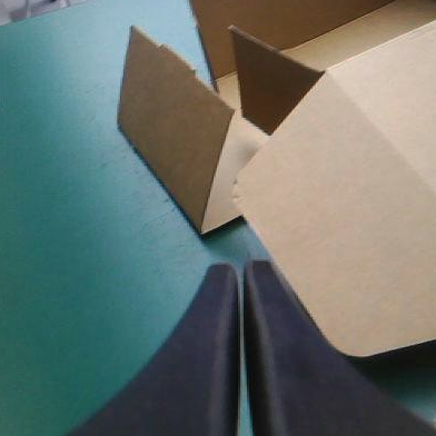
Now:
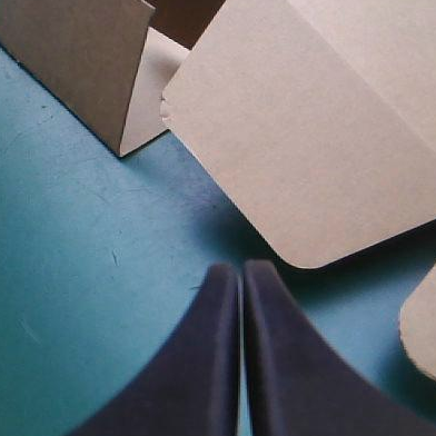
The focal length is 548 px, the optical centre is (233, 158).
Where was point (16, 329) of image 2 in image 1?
hidden
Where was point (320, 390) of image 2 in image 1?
on the gripper
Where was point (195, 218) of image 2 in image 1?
hidden
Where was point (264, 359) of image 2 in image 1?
on the gripper
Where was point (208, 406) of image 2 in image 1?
on the gripper
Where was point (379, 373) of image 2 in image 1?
out of view
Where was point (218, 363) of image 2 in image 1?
on the gripper
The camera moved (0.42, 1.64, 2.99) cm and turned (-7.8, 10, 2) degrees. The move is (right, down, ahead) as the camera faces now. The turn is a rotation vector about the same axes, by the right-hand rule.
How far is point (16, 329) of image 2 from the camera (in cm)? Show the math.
Same point in image 1: hidden, so can't triangulate
Depth by eye ≈ 28.4 cm
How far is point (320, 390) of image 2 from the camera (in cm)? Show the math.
Same point in image 1: it moves with the camera, so can't triangulate
Depth by eye ≈ 7.0 cm
